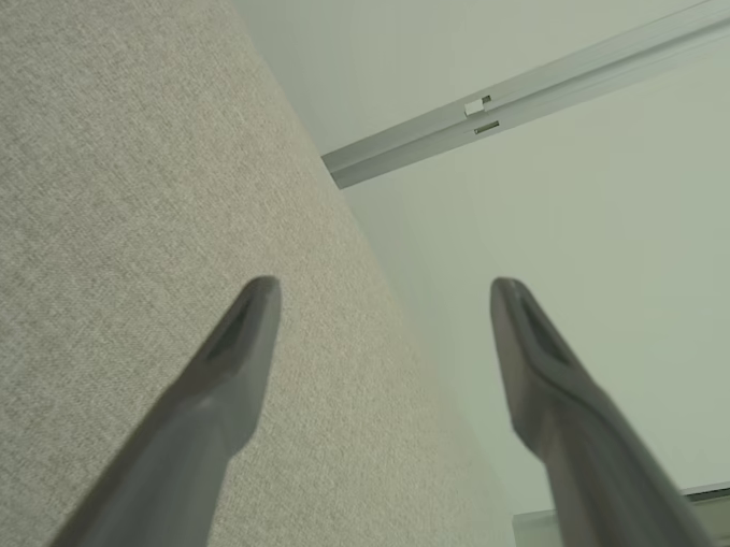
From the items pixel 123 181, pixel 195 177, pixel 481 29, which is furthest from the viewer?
pixel 481 29

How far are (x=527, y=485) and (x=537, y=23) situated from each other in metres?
1.002

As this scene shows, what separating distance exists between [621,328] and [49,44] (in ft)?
3.073

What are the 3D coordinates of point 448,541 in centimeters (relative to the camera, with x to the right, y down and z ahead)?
(6.9, 22.0, 43.1)

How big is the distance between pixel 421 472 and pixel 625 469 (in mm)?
374

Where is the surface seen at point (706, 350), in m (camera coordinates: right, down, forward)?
(0.609, 0.138, 0.923)

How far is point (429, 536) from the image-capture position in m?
0.393

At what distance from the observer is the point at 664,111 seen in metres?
0.690

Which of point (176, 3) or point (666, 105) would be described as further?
point (666, 105)

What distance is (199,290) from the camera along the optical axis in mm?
233

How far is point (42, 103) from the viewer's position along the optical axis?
0.184 metres

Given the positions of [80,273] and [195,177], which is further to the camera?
[195,177]

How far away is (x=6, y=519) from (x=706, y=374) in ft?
3.608

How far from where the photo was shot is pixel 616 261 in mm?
836

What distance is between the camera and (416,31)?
65.2 cm

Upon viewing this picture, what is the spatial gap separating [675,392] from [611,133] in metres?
0.564

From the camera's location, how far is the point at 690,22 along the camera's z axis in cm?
61.6

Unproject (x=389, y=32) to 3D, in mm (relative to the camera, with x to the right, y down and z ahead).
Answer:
(31, -305, 656)

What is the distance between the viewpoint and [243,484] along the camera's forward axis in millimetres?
227

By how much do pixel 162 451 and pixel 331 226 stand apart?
0.337m

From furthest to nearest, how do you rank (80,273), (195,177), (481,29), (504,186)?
(504,186), (481,29), (195,177), (80,273)

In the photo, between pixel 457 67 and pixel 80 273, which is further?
pixel 457 67

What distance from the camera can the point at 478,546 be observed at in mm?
518
